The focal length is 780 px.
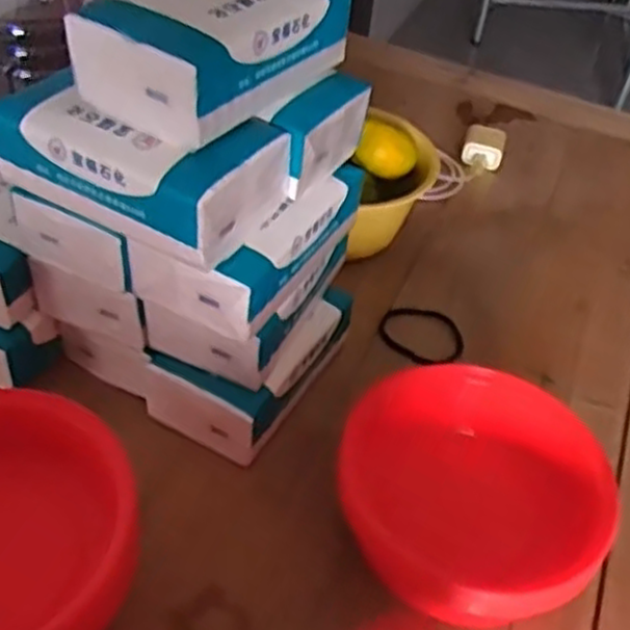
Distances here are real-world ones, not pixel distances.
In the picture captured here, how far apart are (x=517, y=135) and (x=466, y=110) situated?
3.24 inches

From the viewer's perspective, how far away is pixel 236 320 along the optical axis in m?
0.467

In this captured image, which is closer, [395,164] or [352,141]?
[352,141]

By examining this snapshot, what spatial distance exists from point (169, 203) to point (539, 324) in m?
0.401

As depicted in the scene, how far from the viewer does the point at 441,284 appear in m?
0.734

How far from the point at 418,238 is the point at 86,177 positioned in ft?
1.373

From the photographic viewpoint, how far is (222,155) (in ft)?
1.406

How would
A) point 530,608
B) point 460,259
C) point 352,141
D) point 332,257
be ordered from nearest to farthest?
point 530,608, point 352,141, point 332,257, point 460,259

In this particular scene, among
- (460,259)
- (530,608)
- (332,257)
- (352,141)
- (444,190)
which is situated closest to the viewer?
(530,608)

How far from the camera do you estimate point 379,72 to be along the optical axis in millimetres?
1030

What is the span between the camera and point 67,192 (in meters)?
0.464

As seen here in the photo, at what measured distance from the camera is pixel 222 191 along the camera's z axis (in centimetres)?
42.4

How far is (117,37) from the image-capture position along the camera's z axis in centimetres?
41.4

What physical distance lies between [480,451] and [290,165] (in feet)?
0.734

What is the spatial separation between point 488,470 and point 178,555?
20.8 centimetres

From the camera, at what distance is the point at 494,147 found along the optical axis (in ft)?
2.924

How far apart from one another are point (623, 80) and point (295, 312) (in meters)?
2.382

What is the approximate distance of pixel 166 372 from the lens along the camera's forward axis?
0.550 m

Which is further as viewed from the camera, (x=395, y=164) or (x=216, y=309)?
(x=395, y=164)

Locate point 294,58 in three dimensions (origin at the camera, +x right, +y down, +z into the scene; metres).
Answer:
(-0.012, -0.155, 0.467)

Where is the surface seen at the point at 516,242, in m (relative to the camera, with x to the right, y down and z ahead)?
(0.206, -0.074, 0.799)

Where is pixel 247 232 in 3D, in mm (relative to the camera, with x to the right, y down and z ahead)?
(-40, -49, 465)
